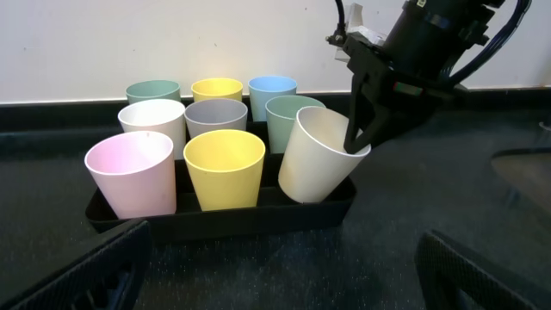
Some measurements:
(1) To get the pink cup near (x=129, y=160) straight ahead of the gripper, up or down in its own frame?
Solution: down
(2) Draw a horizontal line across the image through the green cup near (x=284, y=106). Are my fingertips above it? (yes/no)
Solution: no
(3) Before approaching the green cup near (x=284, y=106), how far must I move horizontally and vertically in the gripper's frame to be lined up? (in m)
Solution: 0.001 to the right, 0.035 down
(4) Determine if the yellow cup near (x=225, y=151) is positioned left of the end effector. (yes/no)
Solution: yes
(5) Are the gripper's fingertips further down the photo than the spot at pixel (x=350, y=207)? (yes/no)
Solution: yes
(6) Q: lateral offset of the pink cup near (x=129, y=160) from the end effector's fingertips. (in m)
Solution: 0.152 to the left
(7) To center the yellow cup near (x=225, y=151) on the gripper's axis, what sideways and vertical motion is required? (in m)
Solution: 0.060 to the left, 0.054 down
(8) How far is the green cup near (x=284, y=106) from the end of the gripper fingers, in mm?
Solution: 298
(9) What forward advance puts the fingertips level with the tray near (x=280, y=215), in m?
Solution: 0.150
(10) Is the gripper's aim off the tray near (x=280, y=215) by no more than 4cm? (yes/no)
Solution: no
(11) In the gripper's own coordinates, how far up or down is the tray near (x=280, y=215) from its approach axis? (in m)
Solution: 0.102 down
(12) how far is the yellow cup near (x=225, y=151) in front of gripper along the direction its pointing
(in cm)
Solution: 19.3
